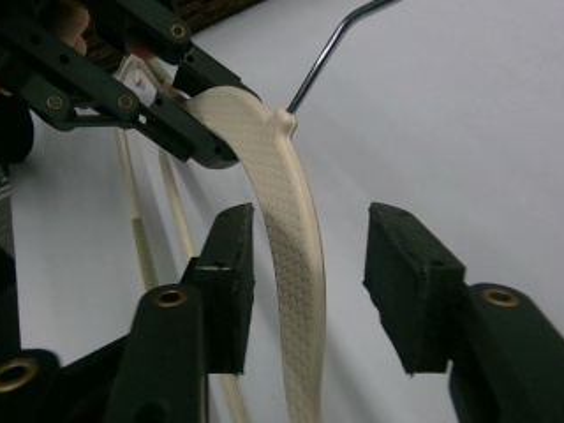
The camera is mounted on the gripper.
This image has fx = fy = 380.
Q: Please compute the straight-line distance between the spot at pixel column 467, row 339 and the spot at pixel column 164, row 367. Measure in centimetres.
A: 5.0 centimetres
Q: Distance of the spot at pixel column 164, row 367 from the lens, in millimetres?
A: 53 millimetres
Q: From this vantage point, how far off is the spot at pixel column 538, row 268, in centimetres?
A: 17.3 centimetres
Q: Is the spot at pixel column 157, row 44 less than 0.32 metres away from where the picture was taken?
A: yes
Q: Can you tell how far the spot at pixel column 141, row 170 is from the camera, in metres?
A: 0.254 metres
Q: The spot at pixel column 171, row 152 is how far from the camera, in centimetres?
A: 15.4 centimetres
